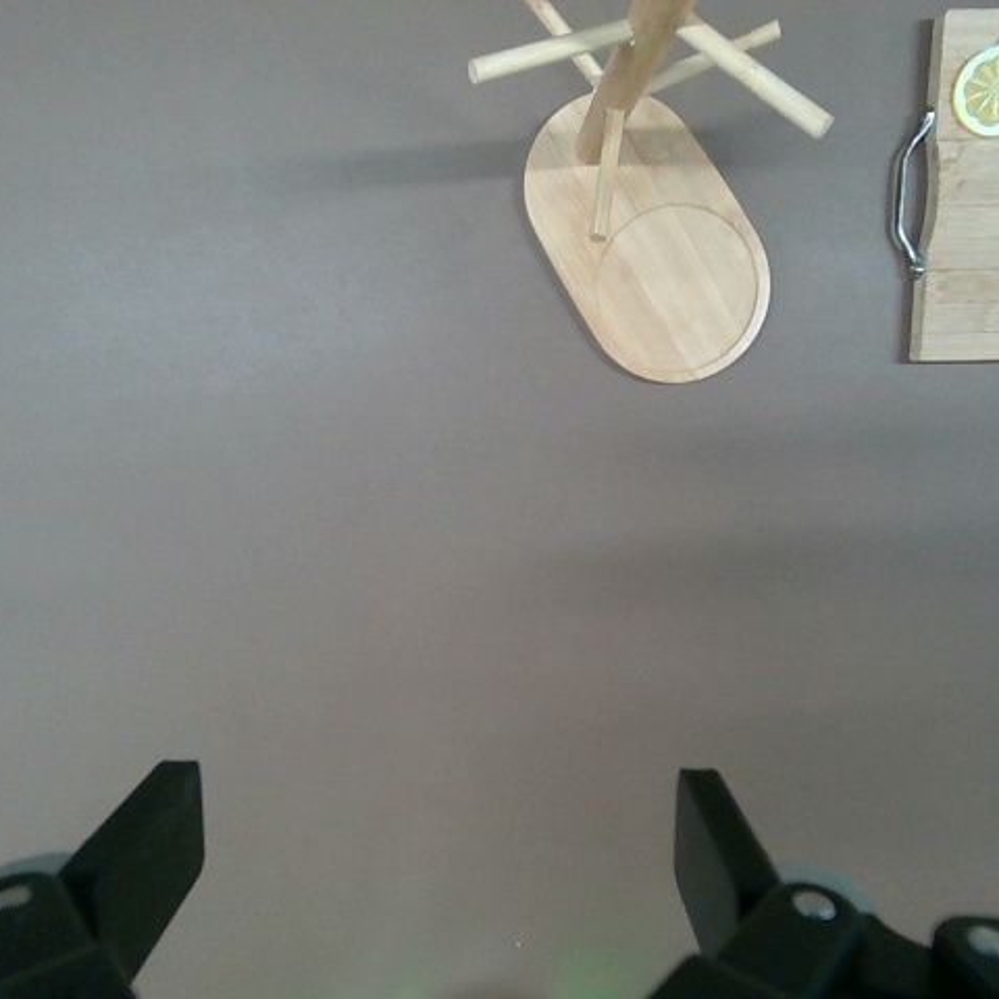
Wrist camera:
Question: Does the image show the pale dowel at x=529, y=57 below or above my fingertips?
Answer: above

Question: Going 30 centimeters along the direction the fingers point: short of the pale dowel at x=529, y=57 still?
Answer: no

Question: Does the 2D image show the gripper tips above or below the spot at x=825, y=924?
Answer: above

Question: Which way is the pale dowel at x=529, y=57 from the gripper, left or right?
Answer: right

